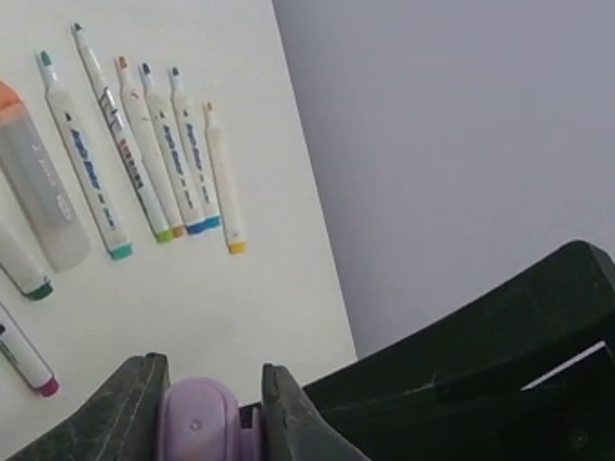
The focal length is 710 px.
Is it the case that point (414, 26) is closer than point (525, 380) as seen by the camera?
No

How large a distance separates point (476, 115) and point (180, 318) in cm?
41.8

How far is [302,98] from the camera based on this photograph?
30.85 inches

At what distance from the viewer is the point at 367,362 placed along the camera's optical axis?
0.178m

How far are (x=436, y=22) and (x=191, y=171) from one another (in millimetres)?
364

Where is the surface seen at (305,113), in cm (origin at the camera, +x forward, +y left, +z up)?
(78.5, 0.4, 12.5)

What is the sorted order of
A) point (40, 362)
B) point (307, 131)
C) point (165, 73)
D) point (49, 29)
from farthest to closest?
point (307, 131), point (165, 73), point (49, 29), point (40, 362)

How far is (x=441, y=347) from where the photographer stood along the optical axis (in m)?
0.177

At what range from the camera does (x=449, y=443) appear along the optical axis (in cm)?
18.7

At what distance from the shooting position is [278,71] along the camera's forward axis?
69.5 cm

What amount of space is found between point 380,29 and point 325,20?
5.9 cm

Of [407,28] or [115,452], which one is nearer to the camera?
[115,452]

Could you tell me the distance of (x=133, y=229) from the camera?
1.315 feet

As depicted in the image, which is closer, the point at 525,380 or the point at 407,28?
the point at 525,380

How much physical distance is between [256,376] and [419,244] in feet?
1.016

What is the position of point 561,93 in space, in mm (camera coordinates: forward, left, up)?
(698, -234, 126)

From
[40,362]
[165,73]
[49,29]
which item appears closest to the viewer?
[40,362]

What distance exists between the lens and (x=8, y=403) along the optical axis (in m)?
0.282

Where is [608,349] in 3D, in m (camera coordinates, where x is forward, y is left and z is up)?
(0.176, -0.072, -0.029)

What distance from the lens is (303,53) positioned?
30.64 inches

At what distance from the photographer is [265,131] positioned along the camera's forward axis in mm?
629

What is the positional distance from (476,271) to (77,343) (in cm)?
49.9

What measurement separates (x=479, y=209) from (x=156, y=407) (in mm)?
649
